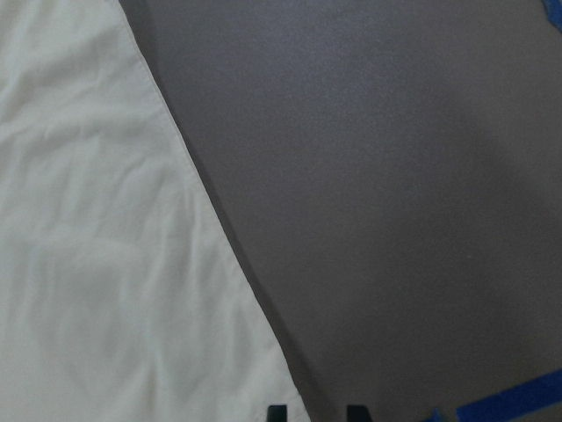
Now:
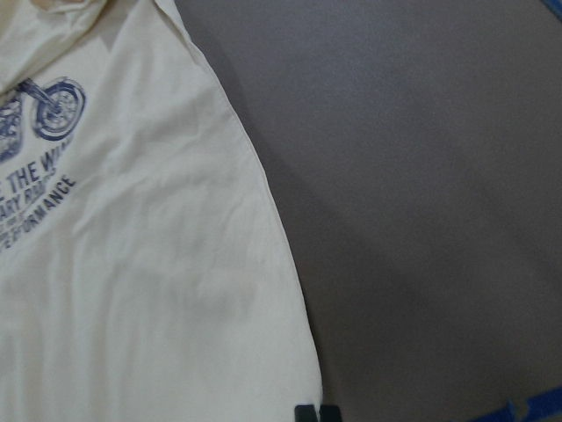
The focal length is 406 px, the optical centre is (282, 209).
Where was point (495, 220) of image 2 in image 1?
[431, 191]
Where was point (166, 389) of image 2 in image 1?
[22, 385]
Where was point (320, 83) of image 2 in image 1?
[244, 29]
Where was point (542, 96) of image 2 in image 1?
[492, 53]
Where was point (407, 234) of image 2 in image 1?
[328, 204]
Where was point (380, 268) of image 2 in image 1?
[294, 243]
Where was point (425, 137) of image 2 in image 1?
[358, 94]
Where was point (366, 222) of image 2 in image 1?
[283, 189]
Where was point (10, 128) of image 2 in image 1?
out of view
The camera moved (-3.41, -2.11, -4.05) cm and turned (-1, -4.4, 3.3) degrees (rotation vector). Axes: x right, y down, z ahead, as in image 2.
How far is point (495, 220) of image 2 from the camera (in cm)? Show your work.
Same point in image 1: (431, 191)
Lens distortion: small
With the camera's turn undone = (431, 191) rotated by (1, 4.4, -3.3) degrees = (466, 173)
Parallax in y = 173 - 220 = -47 px
Pixels from centre = 173 - 209 = -36 px
Depth = (focal length * move down - pixels from centre * move ahead) / parallax = (406 * (-2.11) - (-36) * (-4.05)) / (-47) = (-856.66 - 145.8) / (-47) = -1002.46 / (-47) = 21.3 cm
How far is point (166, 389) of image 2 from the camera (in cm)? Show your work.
Same point in image 1: (22, 385)
Lens distortion: small
With the camera's turn undone = (22, 385) rotated by (1, 4.4, -3.3) degrees = (75, 382)
Parallax in x = 75 - 166 = -91 px
Pixels from centre = 75 - 282 = -207 px
Depth = (focal length * move right - pixels from centre * move ahead) / parallax = (406 * (-3.41) - (-207) * (-4.05)) / (-91) = (-1384.46 - 838.35) / (-91) = -2222.81 / (-91) = 24.4 cm
